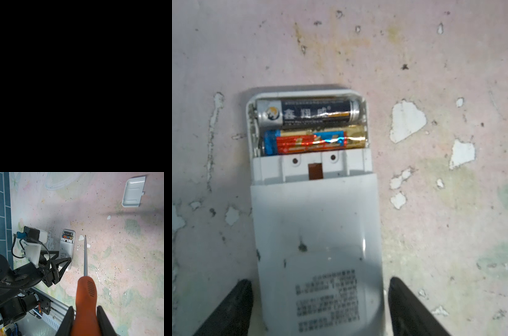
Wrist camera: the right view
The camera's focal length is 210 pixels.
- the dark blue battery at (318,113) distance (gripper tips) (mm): 72
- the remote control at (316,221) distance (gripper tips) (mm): 32
